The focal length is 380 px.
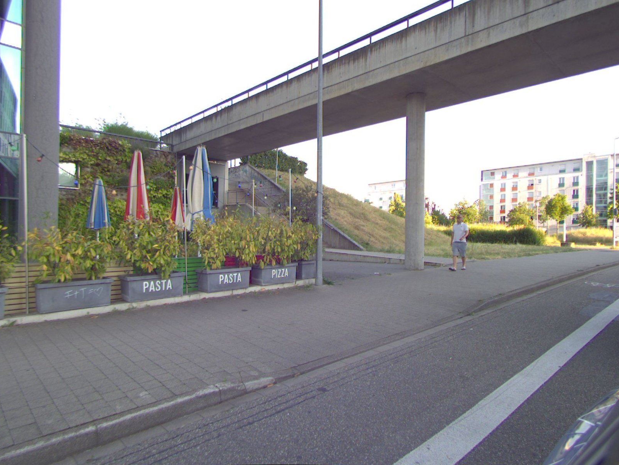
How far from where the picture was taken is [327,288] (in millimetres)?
8522

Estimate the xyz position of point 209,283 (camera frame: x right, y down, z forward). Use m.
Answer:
(-1.90, 0.92, 7.19)

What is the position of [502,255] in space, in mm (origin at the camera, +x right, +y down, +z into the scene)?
(8495, 981, 17679)

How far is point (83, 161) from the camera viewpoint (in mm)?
17579

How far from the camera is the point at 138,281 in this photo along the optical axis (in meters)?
6.19

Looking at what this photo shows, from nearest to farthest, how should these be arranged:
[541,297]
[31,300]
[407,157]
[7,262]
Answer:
[7,262] < [31,300] < [541,297] < [407,157]

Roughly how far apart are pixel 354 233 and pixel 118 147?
521 inches

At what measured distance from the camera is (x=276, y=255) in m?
8.93

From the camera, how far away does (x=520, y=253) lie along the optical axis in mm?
19801

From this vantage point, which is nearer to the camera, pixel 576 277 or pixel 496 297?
pixel 496 297

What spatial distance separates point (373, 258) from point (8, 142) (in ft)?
42.4

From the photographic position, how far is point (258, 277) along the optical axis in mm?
8251

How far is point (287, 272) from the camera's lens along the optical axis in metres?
8.51

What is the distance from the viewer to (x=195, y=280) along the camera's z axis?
748 centimetres

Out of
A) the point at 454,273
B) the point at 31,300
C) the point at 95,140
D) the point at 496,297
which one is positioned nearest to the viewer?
the point at 31,300

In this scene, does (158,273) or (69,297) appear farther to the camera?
(158,273)

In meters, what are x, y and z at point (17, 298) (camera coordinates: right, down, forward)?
(-4.33, 0.94, 5.42)

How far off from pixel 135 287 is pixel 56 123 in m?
3.74

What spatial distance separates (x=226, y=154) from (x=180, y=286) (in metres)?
16.5

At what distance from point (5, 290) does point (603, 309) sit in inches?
387

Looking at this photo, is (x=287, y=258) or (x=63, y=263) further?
(x=287, y=258)

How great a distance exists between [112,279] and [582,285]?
1099cm

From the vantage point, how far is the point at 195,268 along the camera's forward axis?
752 cm
